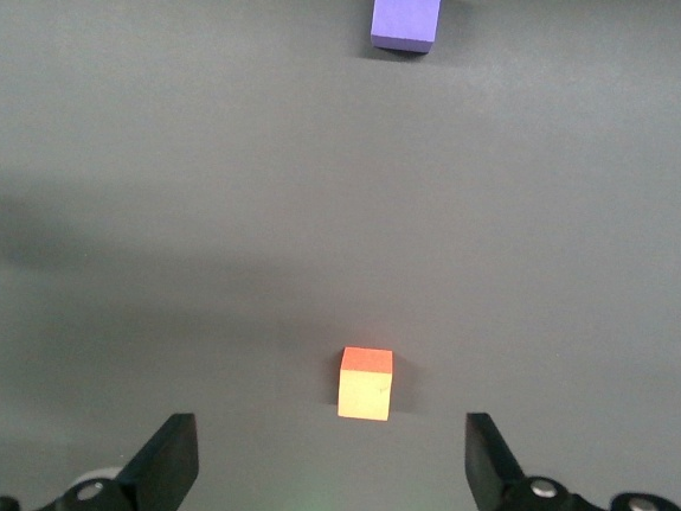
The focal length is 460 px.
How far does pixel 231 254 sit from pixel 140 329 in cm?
16.7

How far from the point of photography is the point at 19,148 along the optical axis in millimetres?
565

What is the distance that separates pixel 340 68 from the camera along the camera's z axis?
505mm

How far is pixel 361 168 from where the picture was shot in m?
0.528

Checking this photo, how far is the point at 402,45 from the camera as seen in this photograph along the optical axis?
0.471 meters

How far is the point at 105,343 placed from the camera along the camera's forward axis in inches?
24.28

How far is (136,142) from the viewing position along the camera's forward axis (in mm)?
548

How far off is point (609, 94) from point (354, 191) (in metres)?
0.292

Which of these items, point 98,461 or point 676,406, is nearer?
point 676,406

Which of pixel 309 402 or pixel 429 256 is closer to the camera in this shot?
pixel 429 256

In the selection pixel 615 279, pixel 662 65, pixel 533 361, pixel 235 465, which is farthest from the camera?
pixel 235 465

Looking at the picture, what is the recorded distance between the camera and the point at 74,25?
52.4cm

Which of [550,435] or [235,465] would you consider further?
[235,465]

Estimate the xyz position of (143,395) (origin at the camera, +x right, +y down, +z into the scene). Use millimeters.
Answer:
(-270, 193, 629)

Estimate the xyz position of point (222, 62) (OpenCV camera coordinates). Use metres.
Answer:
(-0.132, -0.215, 0.516)

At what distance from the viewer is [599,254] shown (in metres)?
0.522

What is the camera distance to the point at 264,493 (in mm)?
649

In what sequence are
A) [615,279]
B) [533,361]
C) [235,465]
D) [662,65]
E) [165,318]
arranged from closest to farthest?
1. [662,65]
2. [615,279]
3. [533,361]
4. [165,318]
5. [235,465]

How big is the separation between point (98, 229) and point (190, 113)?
190mm

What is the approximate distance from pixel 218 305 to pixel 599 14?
537 millimetres

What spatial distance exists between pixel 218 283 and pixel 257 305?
5.6 centimetres

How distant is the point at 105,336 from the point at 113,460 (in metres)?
0.196

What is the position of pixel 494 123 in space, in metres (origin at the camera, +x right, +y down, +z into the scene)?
(0.169, -0.144, 0.501)
